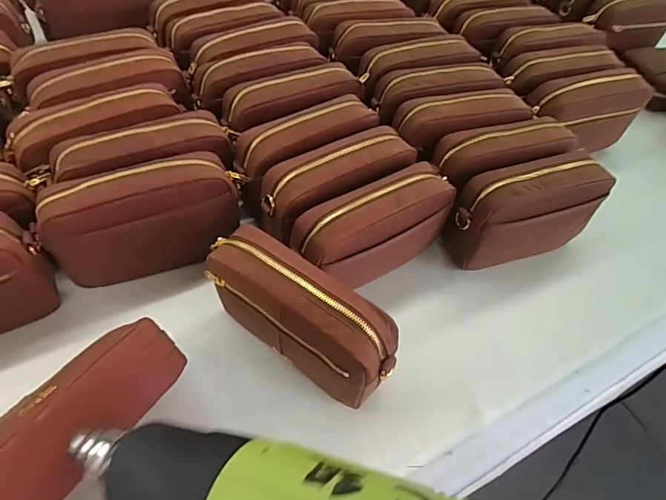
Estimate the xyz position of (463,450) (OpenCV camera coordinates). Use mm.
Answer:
(128, 196, 422)

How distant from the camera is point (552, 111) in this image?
57.4 cm

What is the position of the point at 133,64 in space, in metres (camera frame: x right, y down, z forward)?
(-0.253, -0.235, 0.546)

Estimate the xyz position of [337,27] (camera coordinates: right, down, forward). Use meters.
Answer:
(0.006, -0.340, 0.658)

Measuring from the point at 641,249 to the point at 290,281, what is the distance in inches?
17.84

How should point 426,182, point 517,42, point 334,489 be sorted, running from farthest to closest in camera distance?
point 517,42 > point 426,182 > point 334,489

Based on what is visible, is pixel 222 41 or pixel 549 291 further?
pixel 222 41

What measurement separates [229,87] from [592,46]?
20.96 inches

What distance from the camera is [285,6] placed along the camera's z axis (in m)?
0.73

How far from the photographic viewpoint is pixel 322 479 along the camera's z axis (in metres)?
0.20

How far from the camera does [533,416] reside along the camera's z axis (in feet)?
1.43

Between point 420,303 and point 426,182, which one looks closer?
point 426,182

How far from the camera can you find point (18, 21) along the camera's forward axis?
2.082 feet

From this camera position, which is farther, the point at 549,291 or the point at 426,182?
the point at 549,291

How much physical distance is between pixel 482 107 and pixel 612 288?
272 mm

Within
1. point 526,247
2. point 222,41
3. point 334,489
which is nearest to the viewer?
point 334,489

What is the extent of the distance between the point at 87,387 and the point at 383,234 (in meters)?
0.29

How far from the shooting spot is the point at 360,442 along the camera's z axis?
420 mm

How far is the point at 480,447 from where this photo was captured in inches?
16.66

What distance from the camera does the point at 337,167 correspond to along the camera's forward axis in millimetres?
464

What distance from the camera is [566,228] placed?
1.727 feet

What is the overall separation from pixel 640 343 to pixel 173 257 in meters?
0.53

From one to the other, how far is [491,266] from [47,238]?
1.596 feet
